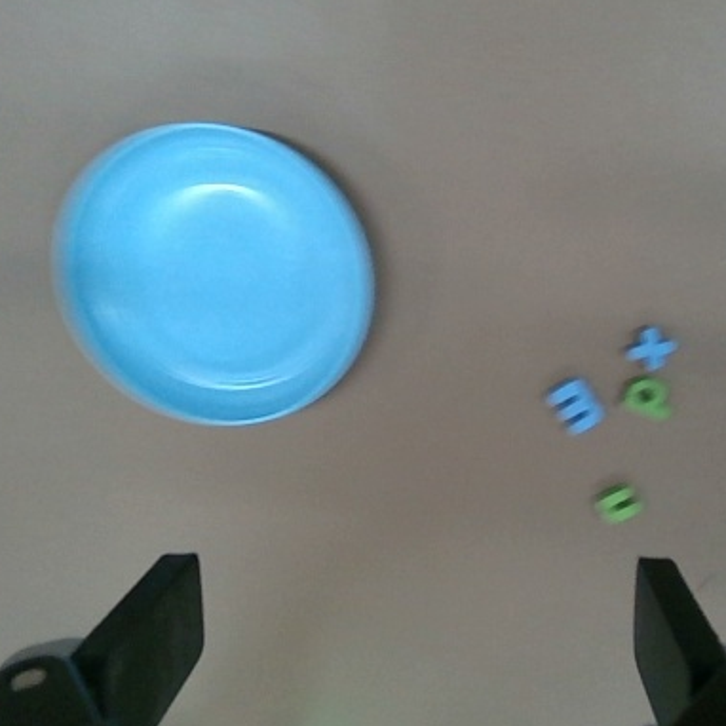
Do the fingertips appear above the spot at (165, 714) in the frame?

yes

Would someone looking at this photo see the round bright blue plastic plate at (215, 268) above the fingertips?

yes

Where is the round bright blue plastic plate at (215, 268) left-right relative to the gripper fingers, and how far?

left: 0.156 m

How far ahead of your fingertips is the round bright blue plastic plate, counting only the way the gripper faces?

0.334 m

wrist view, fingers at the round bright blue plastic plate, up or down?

up

